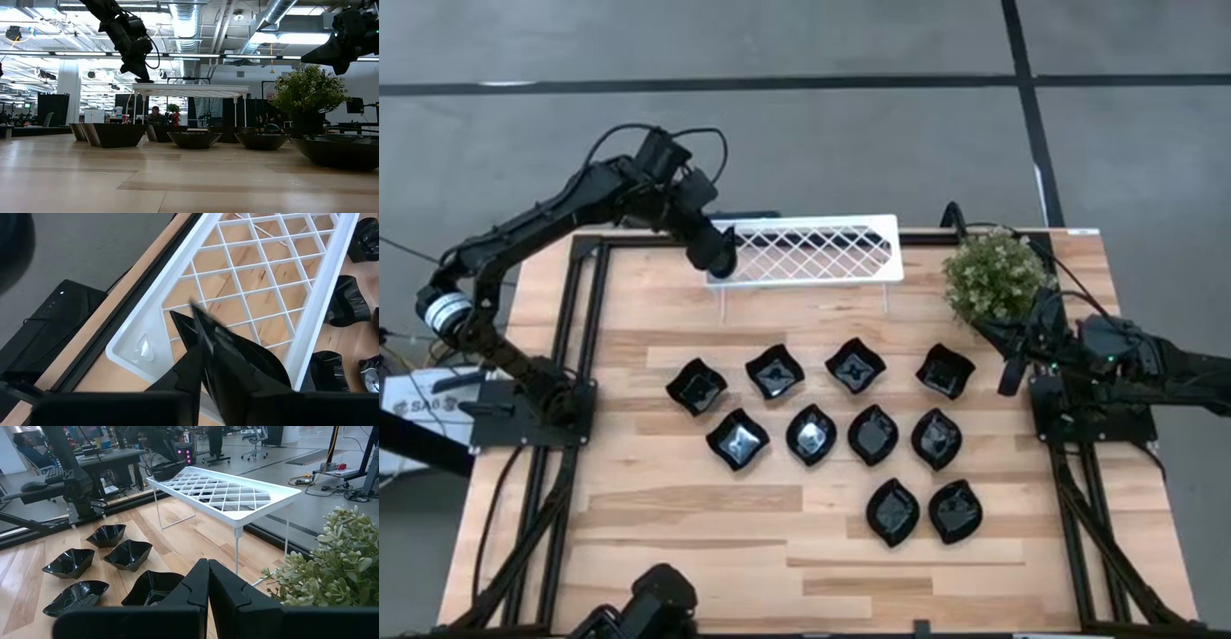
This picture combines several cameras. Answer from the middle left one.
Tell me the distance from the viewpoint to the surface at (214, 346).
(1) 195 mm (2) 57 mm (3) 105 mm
3
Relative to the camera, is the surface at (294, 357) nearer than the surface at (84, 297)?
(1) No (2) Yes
2
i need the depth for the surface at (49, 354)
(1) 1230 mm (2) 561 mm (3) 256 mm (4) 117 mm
2
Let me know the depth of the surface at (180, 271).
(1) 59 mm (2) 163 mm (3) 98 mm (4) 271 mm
2
